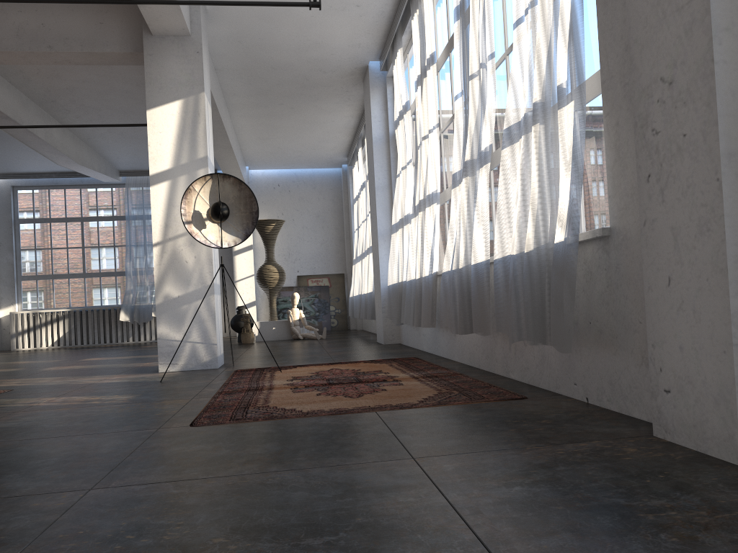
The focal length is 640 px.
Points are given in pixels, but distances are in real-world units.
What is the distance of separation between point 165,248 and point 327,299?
29.6 ft

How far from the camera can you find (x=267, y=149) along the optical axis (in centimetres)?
1345

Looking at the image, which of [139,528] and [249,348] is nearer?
[139,528]

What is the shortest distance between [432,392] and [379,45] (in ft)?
19.4

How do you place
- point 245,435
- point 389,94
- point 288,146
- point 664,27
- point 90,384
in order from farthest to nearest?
point 288,146
point 389,94
point 90,384
point 245,435
point 664,27

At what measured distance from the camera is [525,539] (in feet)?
4.85

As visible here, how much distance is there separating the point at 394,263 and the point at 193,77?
328 cm

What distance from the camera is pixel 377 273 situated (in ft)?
30.4

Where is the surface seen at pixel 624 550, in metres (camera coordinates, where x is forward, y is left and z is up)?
(1.39, -0.50, -0.56)

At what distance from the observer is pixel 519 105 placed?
12.7 feet

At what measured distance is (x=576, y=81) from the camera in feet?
10.0

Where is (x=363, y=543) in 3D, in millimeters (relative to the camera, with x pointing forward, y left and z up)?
(1513, 77, -600)

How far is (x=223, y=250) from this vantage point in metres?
15.3

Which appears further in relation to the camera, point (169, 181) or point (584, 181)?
point (169, 181)

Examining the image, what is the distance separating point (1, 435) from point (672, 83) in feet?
11.4

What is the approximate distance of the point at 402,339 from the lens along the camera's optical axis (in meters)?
8.79

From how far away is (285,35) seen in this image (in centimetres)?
792

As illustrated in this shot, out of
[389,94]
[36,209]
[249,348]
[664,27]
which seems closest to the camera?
[664,27]

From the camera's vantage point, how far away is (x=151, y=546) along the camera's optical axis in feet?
5.14

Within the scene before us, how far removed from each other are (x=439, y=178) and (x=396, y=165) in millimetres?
2711

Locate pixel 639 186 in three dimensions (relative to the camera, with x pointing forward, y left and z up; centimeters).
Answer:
(246, -94, 40)

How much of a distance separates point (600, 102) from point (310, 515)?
2500mm

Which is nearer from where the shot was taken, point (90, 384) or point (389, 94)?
point (90, 384)
